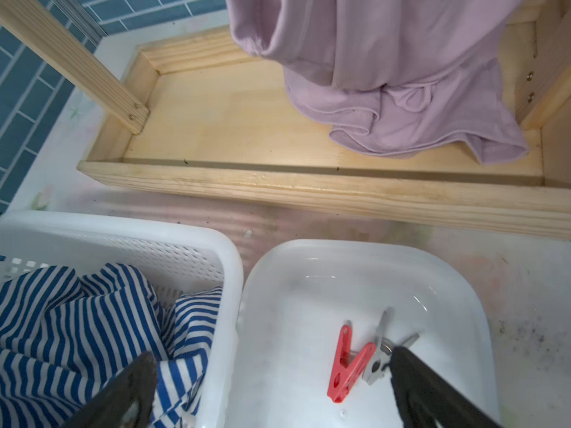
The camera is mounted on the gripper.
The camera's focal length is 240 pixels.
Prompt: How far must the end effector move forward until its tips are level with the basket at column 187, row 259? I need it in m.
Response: 0.123 meters from the fingertips.

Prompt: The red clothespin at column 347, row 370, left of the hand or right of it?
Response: The answer is right.

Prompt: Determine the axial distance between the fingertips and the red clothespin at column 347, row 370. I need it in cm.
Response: 6.5 centimeters forward.

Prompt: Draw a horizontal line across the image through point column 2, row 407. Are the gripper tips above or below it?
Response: In the image, the gripper tips are above point column 2, row 407.

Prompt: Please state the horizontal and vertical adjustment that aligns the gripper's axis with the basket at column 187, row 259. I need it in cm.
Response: To line the gripper up with the basket at column 187, row 259 in its own frame, it should move 7.7 centimeters to the left and 4.2 centimeters down.

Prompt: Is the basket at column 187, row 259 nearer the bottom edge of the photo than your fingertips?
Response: No.

